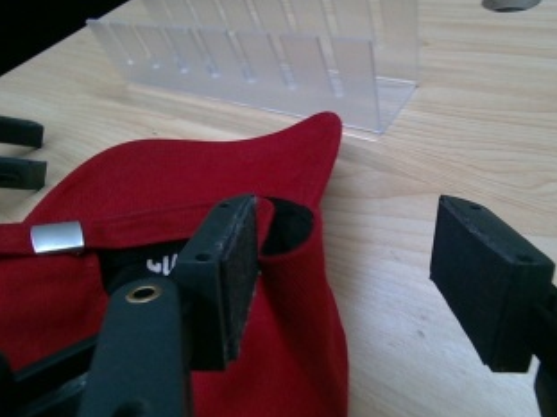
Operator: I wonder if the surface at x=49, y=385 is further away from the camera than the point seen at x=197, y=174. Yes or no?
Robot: no
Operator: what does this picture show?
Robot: a black gripper over a light wooden table, with a piece of red fabric by one of its fingers and a clear plastic rack behind it.
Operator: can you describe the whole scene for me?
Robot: a red cloth item with a shiny metal clip on its strap lies on a light wood-grain surface, partly hidden by a black gripper finger. another black gripper finger is over on the right, above bare table. behind the cloth there's a clear plastic rack with slots, and the top left corner is dark.
